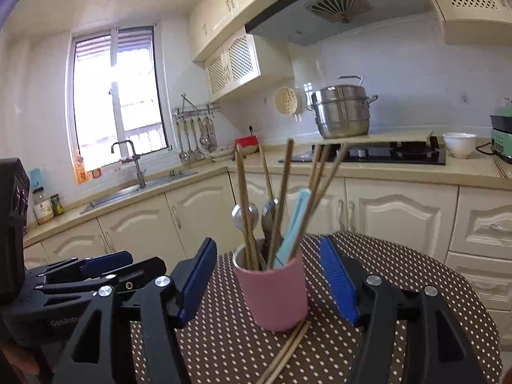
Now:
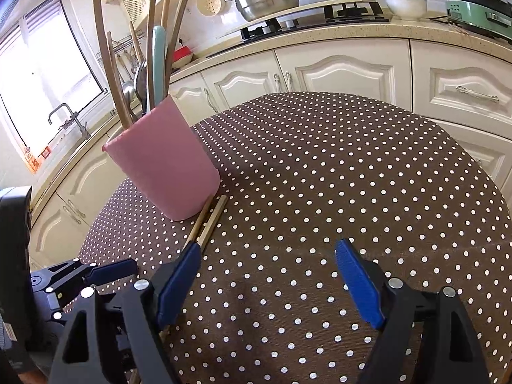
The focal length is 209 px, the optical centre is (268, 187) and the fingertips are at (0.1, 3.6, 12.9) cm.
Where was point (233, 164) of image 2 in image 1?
[320, 297]
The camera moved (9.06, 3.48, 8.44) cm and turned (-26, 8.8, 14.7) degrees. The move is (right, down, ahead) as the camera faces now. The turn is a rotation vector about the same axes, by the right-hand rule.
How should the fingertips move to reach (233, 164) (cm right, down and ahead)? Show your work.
Same point in image 1: (320, 297)
Lens distortion: too large to triangulate
Depth: about 23.7 cm
Right of the camera = (x - centre x) * depth / focal length = (233 - 268) * 23.7 / 209 = -4.0 cm
Down from the camera = (y - centre y) * depth / focal length = (164 - 187) * 23.7 / 209 = -2.6 cm
Offset = (right, down, depth) - fingertips = (-4.0, -2.6, 23.7) - (0.1, 3.6, 12.9) = (-4.1, -6.2, 10.8) cm
Would closing now pinch that exact spot? no
